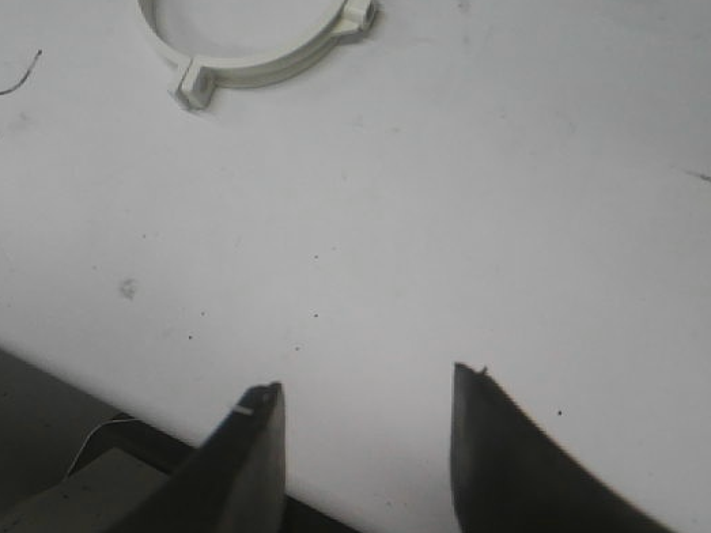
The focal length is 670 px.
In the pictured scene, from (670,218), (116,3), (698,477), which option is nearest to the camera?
(698,477)

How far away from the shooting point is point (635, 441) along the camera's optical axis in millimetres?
293

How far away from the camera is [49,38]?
1.254ft

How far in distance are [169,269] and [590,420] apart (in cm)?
21.2

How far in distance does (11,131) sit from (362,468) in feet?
0.86

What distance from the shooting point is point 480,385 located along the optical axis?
0.11 metres

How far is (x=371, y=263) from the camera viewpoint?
1.070ft

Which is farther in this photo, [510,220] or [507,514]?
[510,220]

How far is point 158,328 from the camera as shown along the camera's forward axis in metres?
0.33

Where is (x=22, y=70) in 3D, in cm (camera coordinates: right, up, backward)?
(-18.8, 11.1, -38.0)

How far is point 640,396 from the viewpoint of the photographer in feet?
0.97

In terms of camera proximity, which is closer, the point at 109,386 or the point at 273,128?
the point at 109,386

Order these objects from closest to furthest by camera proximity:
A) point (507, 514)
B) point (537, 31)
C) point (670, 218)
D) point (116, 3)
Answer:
1. point (507, 514)
2. point (670, 218)
3. point (537, 31)
4. point (116, 3)

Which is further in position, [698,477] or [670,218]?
[670,218]

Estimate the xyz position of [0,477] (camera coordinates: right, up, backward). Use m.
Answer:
(-0.623, -0.371, -1.200)

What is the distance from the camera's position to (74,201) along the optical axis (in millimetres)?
356

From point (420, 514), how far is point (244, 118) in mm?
214

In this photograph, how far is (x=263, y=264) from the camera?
0.33 metres

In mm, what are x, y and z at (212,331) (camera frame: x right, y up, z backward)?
(-70, -32, -329)

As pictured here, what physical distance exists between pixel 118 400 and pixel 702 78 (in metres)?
0.32

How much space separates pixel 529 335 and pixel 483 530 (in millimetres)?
221

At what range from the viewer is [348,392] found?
313 mm

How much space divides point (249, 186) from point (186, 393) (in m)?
0.11
